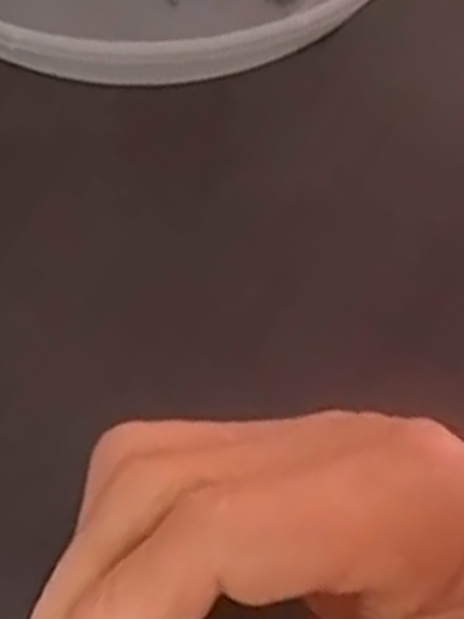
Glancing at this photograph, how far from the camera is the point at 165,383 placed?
33.9 centimetres

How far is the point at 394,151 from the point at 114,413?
0.417ft

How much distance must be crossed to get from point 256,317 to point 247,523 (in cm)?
15.2

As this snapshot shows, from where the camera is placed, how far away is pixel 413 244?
1.178ft

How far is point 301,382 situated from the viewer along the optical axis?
34.3cm

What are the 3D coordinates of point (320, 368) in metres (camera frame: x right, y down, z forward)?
(0.027, 0.018, 0.344)

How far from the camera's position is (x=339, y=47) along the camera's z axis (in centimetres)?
38.1

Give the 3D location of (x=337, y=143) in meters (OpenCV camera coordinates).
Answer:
(0.035, -0.055, 0.370)

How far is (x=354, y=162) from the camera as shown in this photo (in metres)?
0.369

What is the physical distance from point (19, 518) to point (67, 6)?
183 mm

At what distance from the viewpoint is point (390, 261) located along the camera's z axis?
0.357 m

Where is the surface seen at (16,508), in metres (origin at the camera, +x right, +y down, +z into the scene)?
(-0.061, 0.055, 0.318)

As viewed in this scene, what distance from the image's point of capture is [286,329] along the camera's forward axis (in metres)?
0.348

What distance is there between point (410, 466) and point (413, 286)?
0.499ft

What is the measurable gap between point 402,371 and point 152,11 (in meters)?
0.156

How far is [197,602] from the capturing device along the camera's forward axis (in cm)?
20.3

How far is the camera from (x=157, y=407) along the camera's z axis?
0.337 metres
